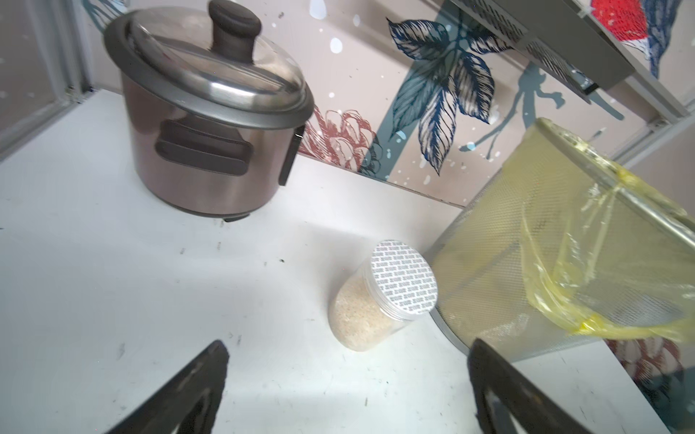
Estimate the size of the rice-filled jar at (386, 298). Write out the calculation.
Actual size ≈ 14.1 cm
Opposite edges: (346, 346), (422, 256)
Apparent size = √((422 − 346)² + (346 − 256)²) = 118 px
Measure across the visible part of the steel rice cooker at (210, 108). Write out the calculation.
Actual size ≈ 19.2 cm
Opposite edges: (130, 129), (306, 85)
Apparent size = √((306 − 130)² + (129 − 85)²) = 181 px
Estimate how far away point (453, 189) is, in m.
0.718
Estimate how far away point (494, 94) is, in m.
0.547
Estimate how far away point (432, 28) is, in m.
0.450
